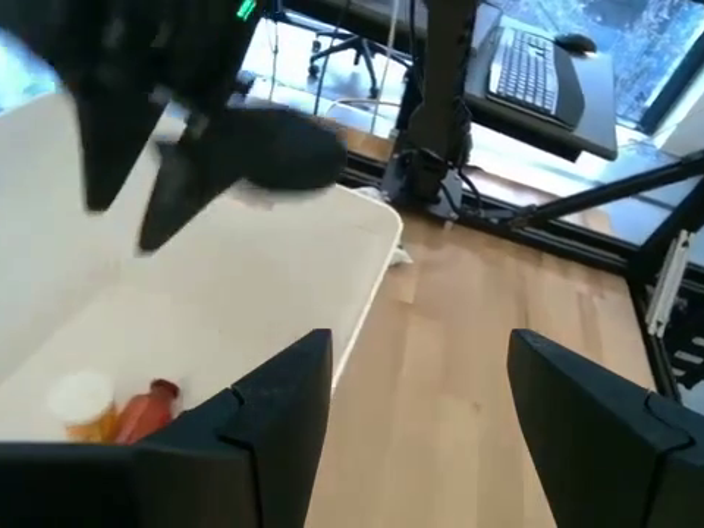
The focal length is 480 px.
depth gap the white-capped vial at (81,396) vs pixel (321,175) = 16 centimeters.
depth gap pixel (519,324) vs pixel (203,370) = 15 centimeters.
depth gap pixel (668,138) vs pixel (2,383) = 269 centimeters.
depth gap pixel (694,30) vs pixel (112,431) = 246 centimeters.
